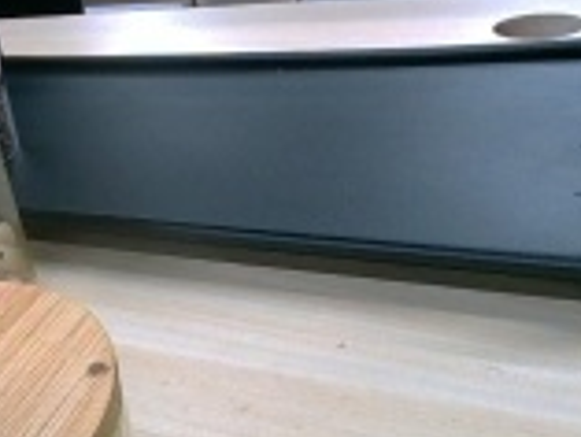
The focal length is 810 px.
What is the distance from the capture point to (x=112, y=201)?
0.364 m

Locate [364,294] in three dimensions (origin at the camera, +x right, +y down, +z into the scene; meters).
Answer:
(0.025, 0.027, 0.304)

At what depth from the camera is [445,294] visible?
30.0 centimetres

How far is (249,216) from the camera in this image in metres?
0.341

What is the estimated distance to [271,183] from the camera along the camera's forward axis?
1.194 ft

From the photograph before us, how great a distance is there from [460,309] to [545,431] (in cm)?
6.1

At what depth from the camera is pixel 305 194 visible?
354mm

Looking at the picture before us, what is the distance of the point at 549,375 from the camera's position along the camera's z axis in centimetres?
25.8

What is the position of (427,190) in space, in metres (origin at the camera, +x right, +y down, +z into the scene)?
(0.054, -0.012, 0.345)

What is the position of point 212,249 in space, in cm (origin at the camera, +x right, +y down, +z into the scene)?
(-3.4, 1.3, 34.2)

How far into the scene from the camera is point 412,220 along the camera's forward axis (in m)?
0.324

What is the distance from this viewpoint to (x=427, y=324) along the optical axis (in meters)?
0.285

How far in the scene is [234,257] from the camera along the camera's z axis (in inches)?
13.18

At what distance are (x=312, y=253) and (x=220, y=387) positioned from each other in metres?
0.077
